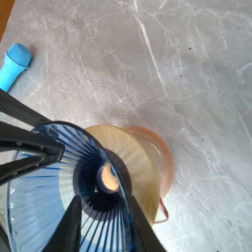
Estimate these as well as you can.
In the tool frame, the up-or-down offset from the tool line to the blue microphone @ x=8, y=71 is 3.6 cm up.
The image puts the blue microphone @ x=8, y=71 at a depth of 33.0 cm.
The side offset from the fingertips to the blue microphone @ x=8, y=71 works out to 22.5 cm left.
